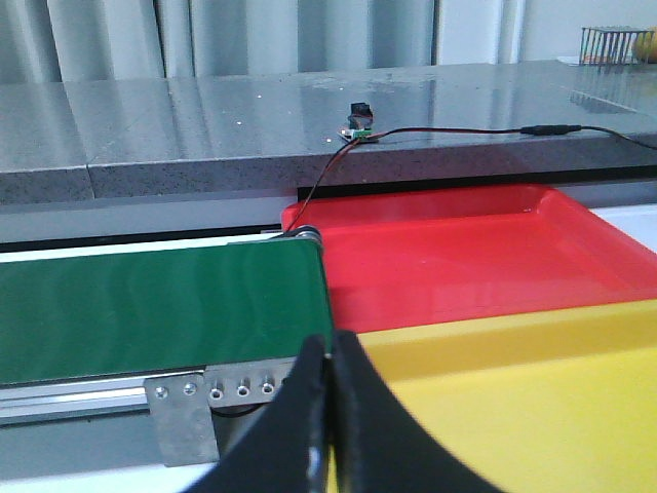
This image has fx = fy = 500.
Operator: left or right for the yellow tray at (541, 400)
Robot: Right.
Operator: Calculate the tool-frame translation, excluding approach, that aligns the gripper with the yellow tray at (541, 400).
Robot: 142 millimeters right, then 155 millimeters down.
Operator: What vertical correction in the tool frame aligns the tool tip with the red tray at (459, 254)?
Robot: 135 millimeters down.
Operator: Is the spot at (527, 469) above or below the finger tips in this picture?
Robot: Below.
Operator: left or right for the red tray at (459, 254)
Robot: Right.
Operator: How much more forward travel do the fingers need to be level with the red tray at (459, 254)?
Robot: 396 millimeters.
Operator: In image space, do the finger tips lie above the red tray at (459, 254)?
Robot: No.
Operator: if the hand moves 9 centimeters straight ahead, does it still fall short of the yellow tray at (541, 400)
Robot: Yes.
